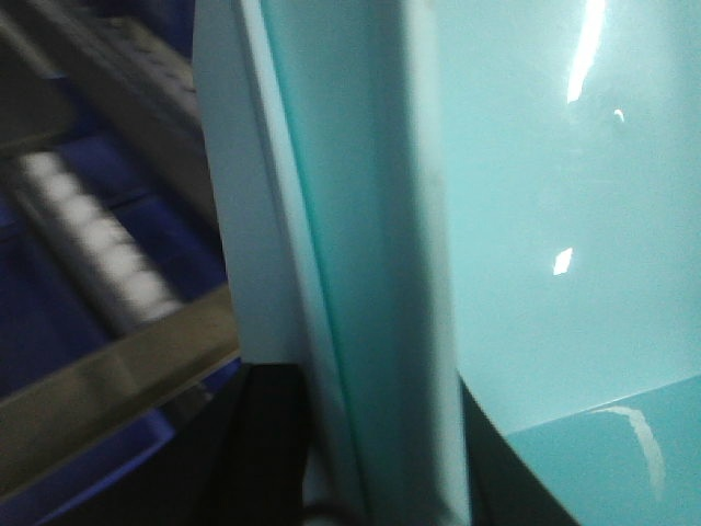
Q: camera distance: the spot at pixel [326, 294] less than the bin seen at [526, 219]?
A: yes
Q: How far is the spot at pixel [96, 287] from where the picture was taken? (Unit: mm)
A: The spot at pixel [96, 287] sits about 404 millimetres away.
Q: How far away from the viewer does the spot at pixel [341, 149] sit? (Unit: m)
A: It's about 0.081 metres away.
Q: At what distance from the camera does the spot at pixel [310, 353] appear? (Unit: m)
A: Roughly 0.090 metres from the viewpoint.
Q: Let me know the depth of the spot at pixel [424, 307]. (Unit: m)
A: The camera is 0.070 metres from the spot at pixel [424, 307].
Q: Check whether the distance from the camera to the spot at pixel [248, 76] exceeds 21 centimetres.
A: no
